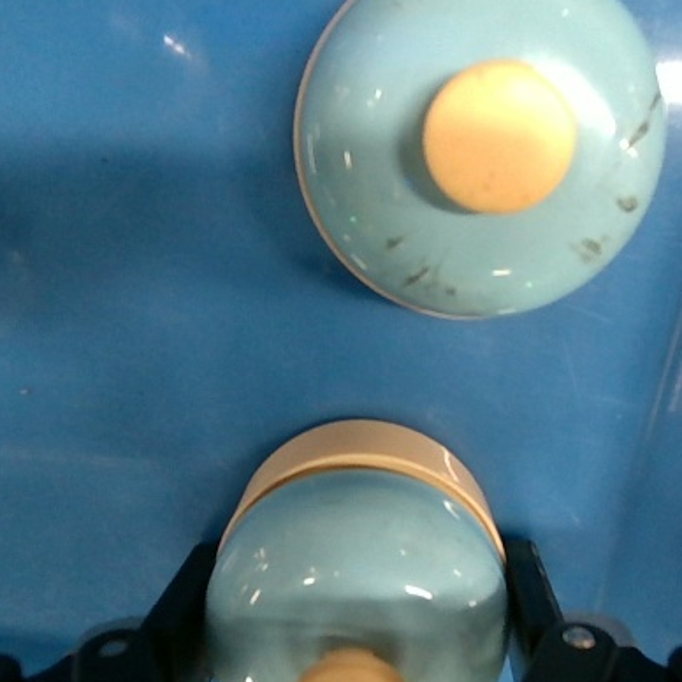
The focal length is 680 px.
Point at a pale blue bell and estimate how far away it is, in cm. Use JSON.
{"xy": [354, 575], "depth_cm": 11.4}
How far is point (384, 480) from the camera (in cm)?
12.5
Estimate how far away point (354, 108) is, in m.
0.098
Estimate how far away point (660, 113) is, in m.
0.101
